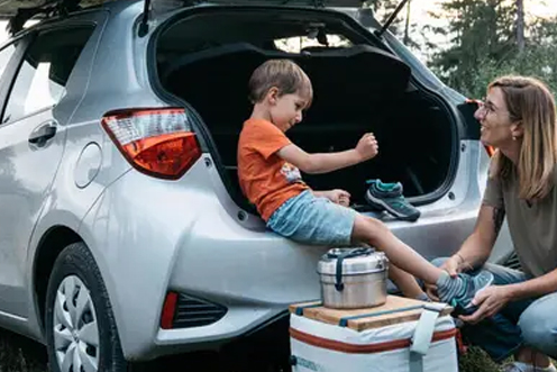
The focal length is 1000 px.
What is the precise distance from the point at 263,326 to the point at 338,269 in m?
0.43

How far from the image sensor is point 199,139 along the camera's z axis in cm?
350

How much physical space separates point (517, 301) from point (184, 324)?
48.9 inches

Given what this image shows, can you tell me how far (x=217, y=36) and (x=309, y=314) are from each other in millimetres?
1777

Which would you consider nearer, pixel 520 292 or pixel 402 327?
pixel 402 327

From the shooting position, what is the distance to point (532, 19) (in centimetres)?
3396

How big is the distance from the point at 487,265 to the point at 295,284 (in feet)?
3.01

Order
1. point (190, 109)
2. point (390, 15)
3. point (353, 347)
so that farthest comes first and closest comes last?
point (390, 15)
point (190, 109)
point (353, 347)

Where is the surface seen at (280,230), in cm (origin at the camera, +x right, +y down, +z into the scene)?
(0, 15, 345)

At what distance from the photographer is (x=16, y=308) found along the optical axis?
428 cm

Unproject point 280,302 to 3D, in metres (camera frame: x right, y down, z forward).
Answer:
(0.00, 0.39, 3.42)

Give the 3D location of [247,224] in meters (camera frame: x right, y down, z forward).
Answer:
(-0.11, 0.13, 3.46)

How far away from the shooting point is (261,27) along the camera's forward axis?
14.8 feet

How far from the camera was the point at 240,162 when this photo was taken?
364 centimetres

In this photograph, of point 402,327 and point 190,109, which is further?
point 190,109

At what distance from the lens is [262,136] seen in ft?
11.8

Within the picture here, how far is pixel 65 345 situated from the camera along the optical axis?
151 inches

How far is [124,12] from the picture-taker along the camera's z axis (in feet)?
13.0

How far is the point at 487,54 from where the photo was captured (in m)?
35.5

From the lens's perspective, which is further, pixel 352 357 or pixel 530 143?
pixel 530 143

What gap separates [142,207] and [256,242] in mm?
404

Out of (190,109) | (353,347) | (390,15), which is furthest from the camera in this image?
(390,15)

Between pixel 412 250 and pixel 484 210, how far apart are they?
384 millimetres
